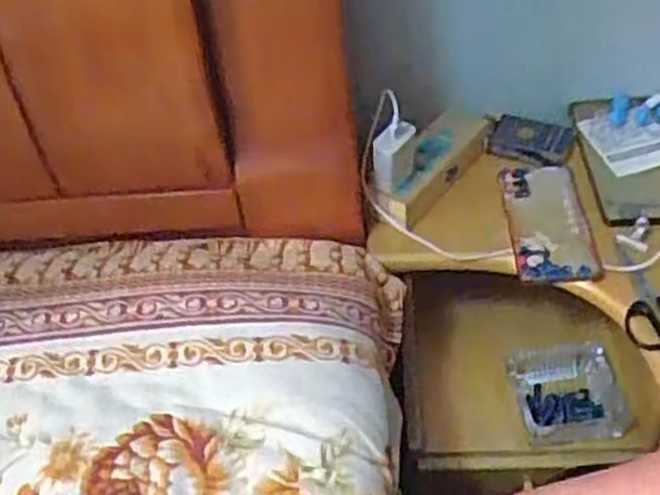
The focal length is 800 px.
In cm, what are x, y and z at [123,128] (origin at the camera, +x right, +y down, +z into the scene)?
(-18.7, -10.8, 71.7)

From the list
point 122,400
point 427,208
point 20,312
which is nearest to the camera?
point 122,400

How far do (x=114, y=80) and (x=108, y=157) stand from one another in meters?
0.09

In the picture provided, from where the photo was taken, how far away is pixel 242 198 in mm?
787

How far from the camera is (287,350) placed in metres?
0.67

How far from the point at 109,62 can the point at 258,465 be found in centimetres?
35.3

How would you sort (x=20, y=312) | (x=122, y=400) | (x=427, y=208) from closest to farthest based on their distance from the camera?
(x=122, y=400), (x=20, y=312), (x=427, y=208)

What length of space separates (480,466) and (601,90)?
43.7 centimetres

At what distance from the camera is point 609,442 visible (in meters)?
0.80

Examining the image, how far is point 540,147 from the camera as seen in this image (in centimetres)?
87.7

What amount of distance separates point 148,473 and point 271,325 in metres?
0.16

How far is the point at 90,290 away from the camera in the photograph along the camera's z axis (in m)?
0.73

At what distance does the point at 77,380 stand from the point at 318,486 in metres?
0.23

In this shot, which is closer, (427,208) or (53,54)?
(53,54)

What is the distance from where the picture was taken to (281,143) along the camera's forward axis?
2.436 feet

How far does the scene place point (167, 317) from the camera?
69.8cm

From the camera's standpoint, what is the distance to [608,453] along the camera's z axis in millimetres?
804

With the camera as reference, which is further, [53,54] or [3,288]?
[3,288]

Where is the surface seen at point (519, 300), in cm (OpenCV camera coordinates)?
(19.7, 5.5, 83.4)

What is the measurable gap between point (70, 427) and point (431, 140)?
46.1cm

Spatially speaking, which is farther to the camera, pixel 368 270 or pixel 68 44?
pixel 368 270

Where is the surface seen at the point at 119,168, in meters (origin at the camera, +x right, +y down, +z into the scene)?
(-0.200, -0.075, 0.753)

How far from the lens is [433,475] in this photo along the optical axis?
2.638 feet
